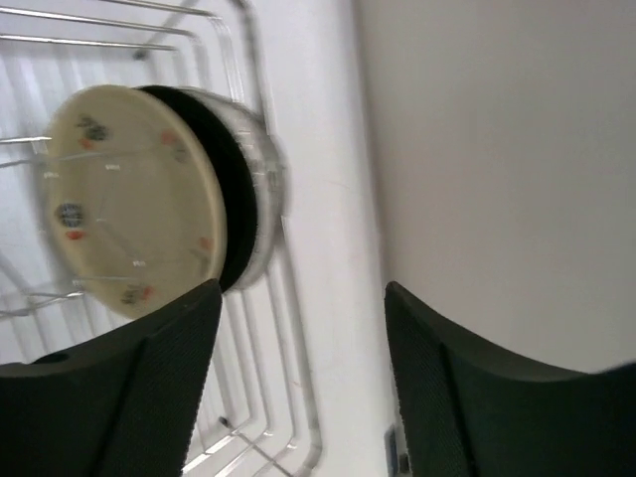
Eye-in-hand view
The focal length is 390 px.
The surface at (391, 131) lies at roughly 54 centimetres from the camera.
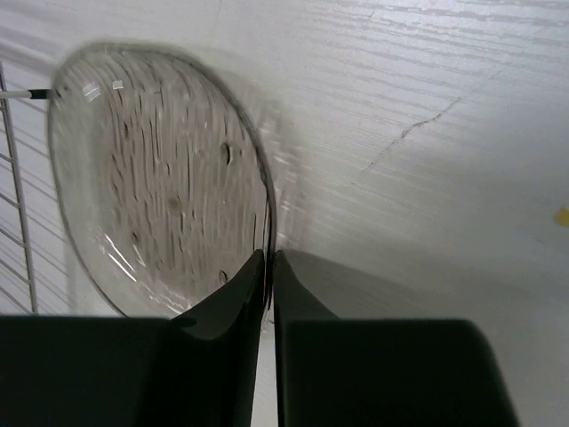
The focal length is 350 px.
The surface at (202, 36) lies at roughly 14 centimetres from the camera.
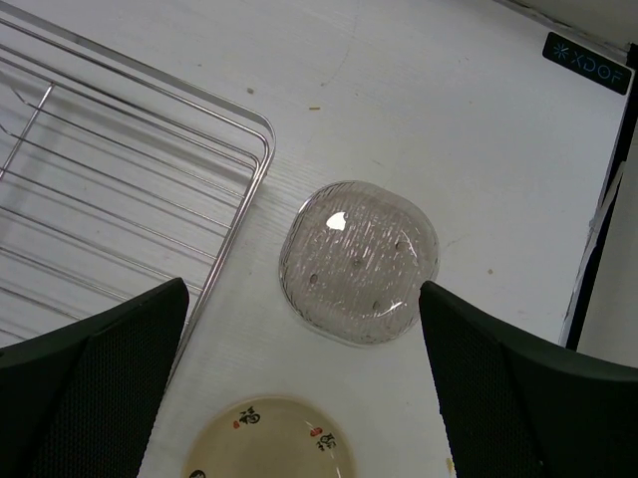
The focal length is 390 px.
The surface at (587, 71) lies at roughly 44 centimetres from the camera.
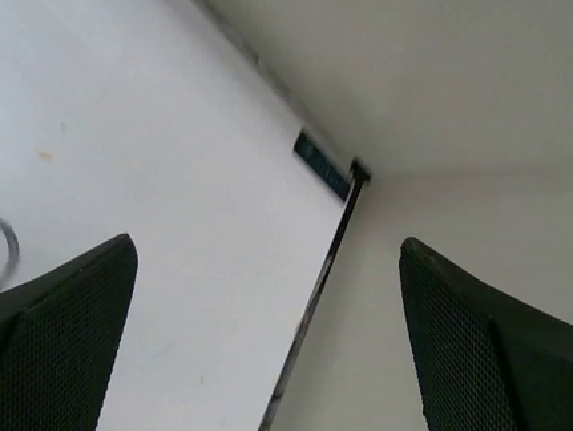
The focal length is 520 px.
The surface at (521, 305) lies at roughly 10 centimetres from the camera.
